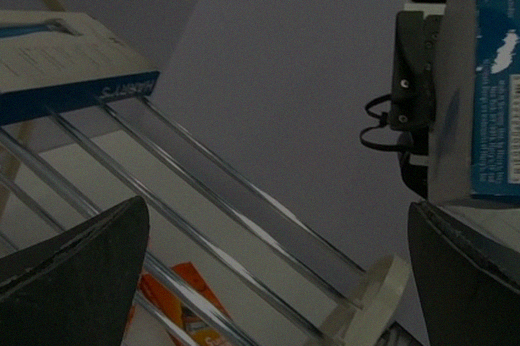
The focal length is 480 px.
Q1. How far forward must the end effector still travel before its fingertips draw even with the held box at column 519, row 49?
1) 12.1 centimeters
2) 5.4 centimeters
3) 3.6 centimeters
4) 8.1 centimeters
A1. 2)

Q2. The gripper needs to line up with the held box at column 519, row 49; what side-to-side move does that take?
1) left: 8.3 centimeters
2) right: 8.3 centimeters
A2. 2)

